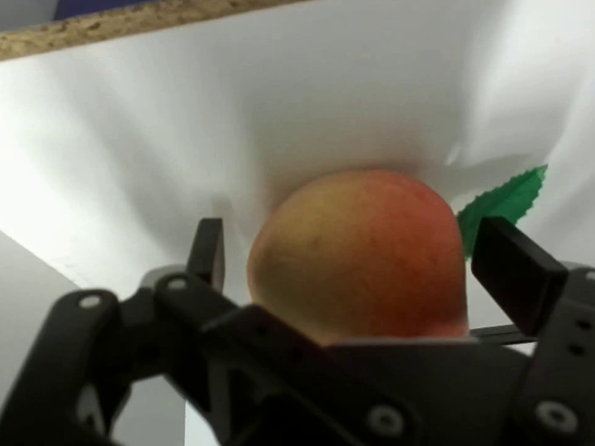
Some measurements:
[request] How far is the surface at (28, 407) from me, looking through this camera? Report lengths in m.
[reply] 0.074 m
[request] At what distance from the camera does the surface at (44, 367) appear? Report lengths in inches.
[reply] 3.3 in
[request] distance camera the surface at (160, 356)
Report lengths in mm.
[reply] 110 mm
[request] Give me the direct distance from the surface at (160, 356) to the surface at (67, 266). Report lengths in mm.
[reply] 133 mm
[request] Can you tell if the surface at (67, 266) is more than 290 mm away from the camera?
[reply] No
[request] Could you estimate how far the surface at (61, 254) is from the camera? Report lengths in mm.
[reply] 209 mm
